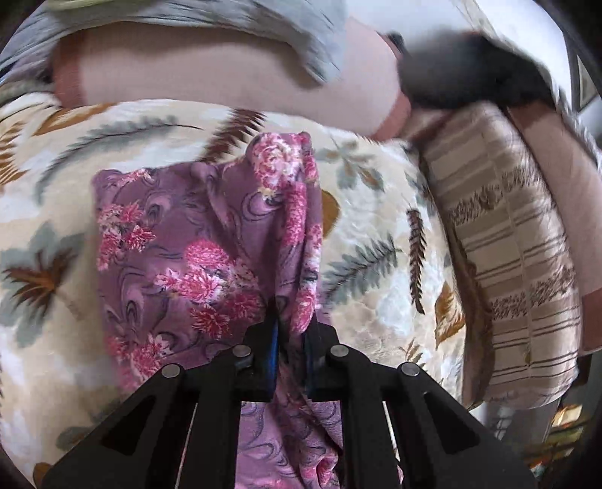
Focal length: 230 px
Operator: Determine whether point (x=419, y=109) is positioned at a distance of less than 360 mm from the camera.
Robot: no
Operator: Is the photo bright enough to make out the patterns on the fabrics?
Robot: Yes, the light is even enough that the printed patterns show clearly.
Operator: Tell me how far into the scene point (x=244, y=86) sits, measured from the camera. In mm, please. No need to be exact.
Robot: 317 mm
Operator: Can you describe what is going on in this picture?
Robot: A black two-fingered gripper is pinching a purple cloth with pink flowers, which lies on a cream cover printed with leaves. Pinkish padded cushions or bolsters line the far edge and the right side, with a grey cloth draped at the top left. The view is from above, with the edges curved by a wide lens.
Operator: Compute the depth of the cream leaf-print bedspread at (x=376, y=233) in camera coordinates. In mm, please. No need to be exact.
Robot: 355 mm
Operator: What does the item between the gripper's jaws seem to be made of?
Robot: It seems to be made of soft, thin fabric.
